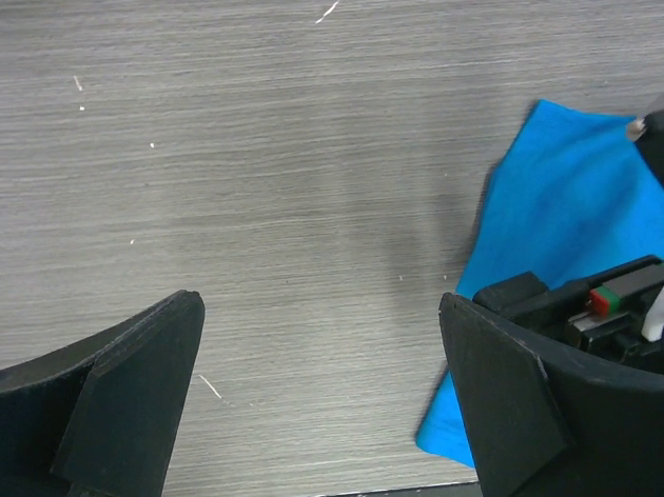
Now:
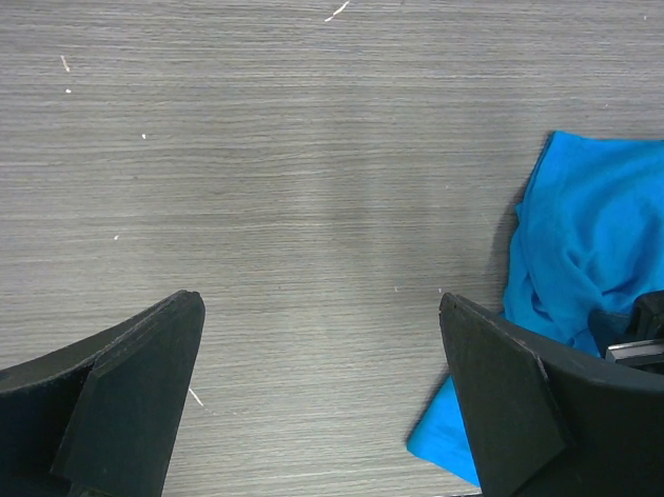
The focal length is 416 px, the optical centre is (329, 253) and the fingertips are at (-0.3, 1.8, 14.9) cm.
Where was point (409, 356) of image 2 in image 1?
[418, 344]
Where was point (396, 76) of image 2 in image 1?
[389, 70]
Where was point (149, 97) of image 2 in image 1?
[155, 108]
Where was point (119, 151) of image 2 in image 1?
[130, 160]
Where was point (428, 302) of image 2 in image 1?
[433, 290]
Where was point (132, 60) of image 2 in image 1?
[138, 75]
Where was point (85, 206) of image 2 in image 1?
[103, 214]
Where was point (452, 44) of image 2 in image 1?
[443, 34]
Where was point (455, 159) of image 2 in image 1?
[452, 147]
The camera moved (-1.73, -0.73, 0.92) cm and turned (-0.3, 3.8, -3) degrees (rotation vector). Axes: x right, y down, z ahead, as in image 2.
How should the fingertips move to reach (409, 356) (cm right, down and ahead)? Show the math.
In image 1: (418, 344)
Lens distortion: small
Corrected for the turn = (418, 344) rotated by (0.3, -3.8, 3) degrees = (385, 344)
Disparity in x = 385 - 409 = -24 px
Pixels from centre = 385 - 329 = 56 px
Depth = (focal length · move right - pixels from centre · move ahead) / disparity = (416 · (-1.73) - 56 · 0.92) / (-24) = (-719.68 - 51.52) / (-24) = -771.2 / (-24) = 32.1 cm
Right of the camera = (x - centre x) · depth / focal length = (409 - 329) · 32.1 / 416 = 6.2 cm
Down from the camera = (y - centre y) · depth / focal length = (356 - 253) · 32.1 / 416 = 7.9 cm
Offset = (right, down, depth) - fingertips = (6.2, 7.9, 32.1) - (-0.3, 1.8, 14.9) = (6.5, 6.1, 17.2) cm
Between the fingers? no
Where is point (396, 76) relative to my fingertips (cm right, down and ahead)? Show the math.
In image 1: (389, 70)
Lens distortion: small
Corrected for the turn = (389, 70) rotated by (0.3, -3.8, 3) degrees = (371, 72)
Disparity in x = 371 - 396 = -25 px
Pixels from centre = 371 - 329 = 42 px
Depth = (focal length · move right - pixels from centre · move ahead) / disparity = (416 · (-1.73) - 42 · 0.92) / (-25) = (-719.68 - 38.64) / (-25) = -758.32 / (-25) = 30.3 cm
Right of the camera ≈ 4.9 cm
Down from the camera ≈ -13.1 cm
Offset = (right, down, depth) - fingertips = (4.9, -13.1, 30.3) - (-0.3, 1.8, 14.9) = (5.2, -14.9, 15.4) cm
Between the fingers? no
